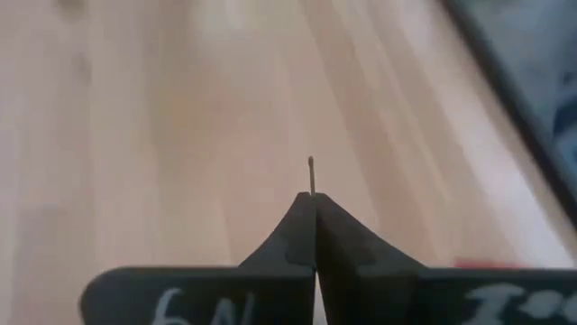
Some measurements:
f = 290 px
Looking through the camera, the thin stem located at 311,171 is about 287 millimetres away.
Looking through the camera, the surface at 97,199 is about 229 millimetres away.
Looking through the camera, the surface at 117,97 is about 270 millimetres away.
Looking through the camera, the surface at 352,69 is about 360 millimetres away.
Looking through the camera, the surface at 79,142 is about 243 millimetres away.
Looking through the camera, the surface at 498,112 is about 394 millimetres away.
